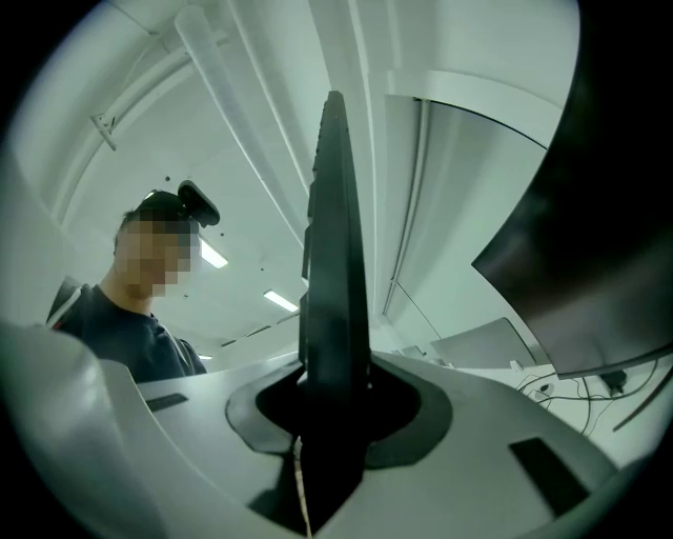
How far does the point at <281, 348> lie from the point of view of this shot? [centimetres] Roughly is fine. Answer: 362 cm or so.
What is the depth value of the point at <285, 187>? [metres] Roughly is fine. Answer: Maybe 0.82 m.
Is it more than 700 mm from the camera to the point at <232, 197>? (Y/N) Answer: Y
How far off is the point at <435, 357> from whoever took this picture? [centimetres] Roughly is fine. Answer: 113 cm, roughly.
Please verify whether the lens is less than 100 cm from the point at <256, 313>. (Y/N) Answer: N
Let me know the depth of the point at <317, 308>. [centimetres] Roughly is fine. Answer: It's about 8 cm away.
